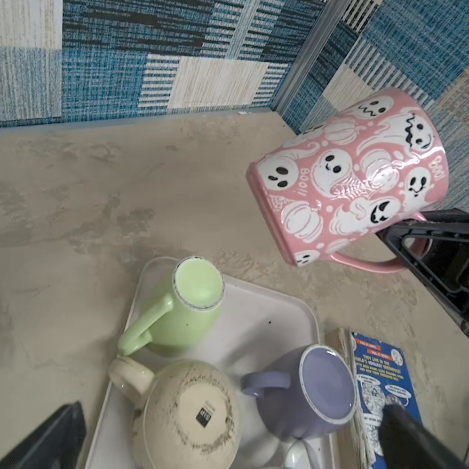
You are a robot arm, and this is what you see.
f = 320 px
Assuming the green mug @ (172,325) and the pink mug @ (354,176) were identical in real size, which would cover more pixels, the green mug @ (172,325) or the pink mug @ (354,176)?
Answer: The pink mug.
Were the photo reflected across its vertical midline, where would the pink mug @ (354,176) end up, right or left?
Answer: Left.
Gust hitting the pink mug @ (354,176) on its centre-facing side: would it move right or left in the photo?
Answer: Right.
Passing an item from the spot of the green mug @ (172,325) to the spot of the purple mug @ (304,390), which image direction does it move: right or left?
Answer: Right.
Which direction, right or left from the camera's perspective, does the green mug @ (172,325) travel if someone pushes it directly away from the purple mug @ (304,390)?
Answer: Left.
